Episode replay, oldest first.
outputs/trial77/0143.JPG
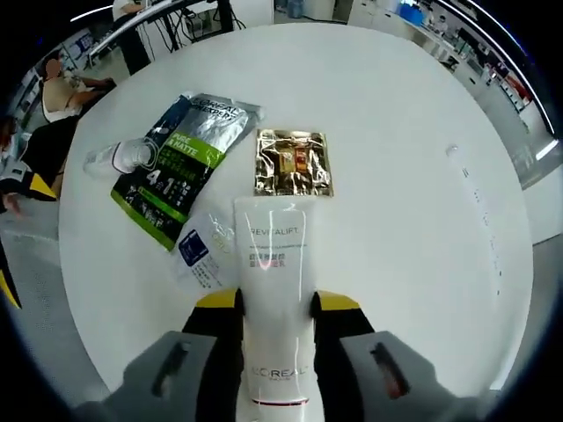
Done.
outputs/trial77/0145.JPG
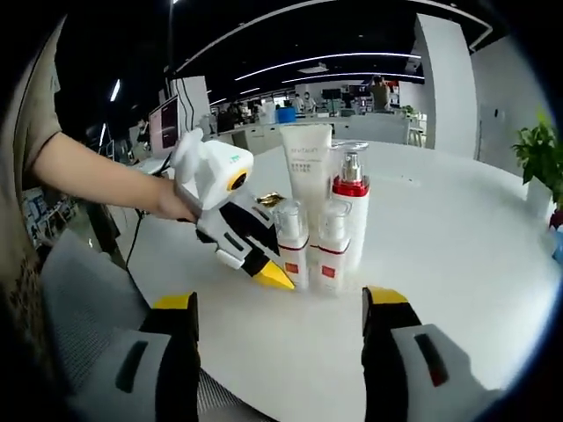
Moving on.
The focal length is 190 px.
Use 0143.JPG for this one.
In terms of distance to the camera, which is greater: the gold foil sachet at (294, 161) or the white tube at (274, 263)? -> Looks like the gold foil sachet.
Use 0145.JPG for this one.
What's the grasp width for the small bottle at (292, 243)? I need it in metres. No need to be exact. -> Roughly 0.03 m.
